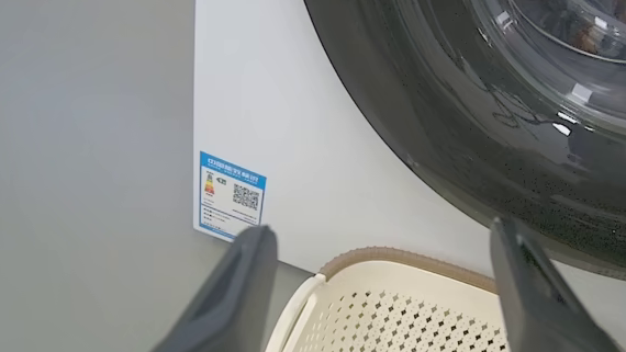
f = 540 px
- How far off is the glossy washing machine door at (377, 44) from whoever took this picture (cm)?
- 33.4 centimeters
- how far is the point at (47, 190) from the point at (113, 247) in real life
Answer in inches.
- 4.3 inches
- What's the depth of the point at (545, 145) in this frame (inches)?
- 13.5 inches
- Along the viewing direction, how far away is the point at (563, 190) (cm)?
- 35.0 centimeters
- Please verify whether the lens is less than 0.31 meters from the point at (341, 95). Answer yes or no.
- no
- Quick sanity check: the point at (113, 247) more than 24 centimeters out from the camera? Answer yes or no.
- yes
